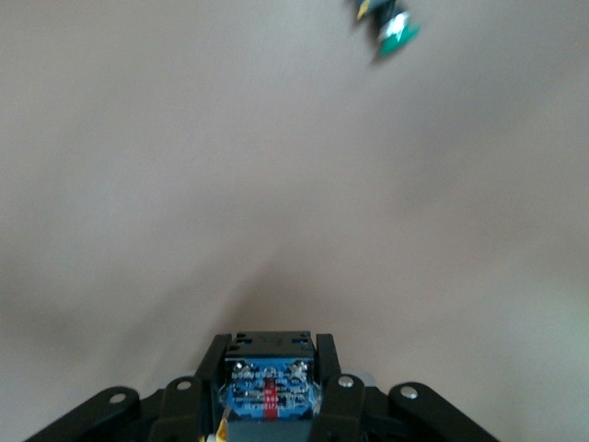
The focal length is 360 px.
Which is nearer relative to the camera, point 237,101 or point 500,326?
point 237,101

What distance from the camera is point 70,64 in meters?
0.32

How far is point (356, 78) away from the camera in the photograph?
0.34 metres

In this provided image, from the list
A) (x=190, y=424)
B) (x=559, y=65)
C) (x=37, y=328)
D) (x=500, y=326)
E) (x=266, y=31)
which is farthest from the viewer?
(x=500, y=326)

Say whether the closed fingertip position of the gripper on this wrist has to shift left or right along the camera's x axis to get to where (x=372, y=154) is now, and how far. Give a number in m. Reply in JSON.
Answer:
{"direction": "right", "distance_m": 0.088}

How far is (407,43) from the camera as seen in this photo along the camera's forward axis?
0.34m

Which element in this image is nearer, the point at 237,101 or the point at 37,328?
the point at 237,101

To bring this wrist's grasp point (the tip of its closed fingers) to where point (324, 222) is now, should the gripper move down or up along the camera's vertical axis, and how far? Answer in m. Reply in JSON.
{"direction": "up", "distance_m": 0.060}

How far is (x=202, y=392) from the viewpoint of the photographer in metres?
0.11

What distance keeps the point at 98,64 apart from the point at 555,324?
58.7cm

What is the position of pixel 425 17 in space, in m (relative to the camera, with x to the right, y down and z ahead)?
(0.122, -0.193, 0.333)

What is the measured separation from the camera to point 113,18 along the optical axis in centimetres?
31.5

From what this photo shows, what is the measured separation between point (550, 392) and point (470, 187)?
317 mm

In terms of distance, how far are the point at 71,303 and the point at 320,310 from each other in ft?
0.90

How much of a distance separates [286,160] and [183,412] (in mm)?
287

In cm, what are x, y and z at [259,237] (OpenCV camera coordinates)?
(-3.9, 1.6, 38.0)

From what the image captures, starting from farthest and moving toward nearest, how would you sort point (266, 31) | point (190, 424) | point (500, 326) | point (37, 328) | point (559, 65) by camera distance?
point (500, 326), point (37, 328), point (559, 65), point (266, 31), point (190, 424)

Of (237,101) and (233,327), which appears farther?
(233,327)

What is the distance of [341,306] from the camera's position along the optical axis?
1.344 ft

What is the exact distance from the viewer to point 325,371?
12.6 cm

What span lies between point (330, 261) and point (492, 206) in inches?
7.43

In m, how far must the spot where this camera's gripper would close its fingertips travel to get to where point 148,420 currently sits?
0.07

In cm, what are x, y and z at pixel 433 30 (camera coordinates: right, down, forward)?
(13.0, -18.3, 33.7)

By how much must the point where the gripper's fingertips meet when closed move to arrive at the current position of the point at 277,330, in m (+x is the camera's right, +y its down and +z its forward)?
(-0.011, 0.065, 0.248)

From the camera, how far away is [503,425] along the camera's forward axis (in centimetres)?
48.0

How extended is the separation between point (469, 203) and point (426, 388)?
1.059 ft

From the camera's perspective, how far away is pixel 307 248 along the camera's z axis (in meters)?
0.39
